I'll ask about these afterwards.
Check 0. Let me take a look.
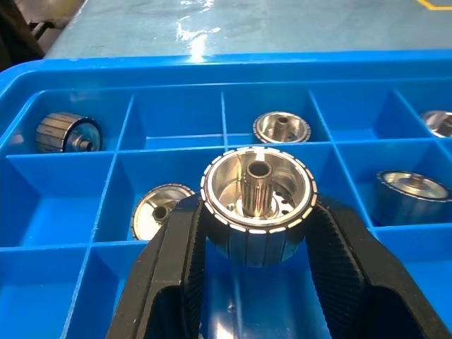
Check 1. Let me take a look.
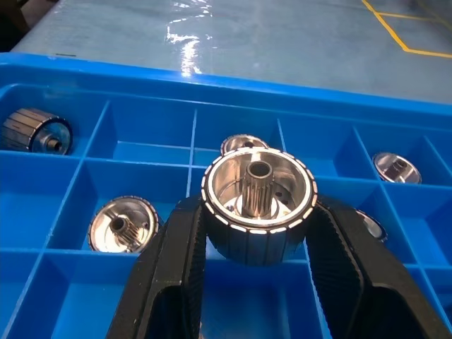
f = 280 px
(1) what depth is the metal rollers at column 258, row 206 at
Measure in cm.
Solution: 8.5 centimetres.
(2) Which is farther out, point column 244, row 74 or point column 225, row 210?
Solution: Point column 244, row 74.
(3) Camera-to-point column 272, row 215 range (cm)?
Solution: 8.9 centimetres.
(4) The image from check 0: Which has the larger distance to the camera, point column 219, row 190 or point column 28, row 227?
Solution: Point column 28, row 227.
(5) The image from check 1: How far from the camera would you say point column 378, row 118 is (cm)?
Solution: 18.1 centimetres.
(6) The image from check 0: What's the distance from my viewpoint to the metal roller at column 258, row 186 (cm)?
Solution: 8.4 centimetres.
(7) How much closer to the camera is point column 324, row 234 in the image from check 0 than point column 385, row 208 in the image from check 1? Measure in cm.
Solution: 8.0 centimetres.
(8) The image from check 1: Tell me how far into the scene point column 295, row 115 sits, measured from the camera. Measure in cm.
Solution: 17.2 centimetres.
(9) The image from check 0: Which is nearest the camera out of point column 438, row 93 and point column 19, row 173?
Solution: Point column 19, row 173.
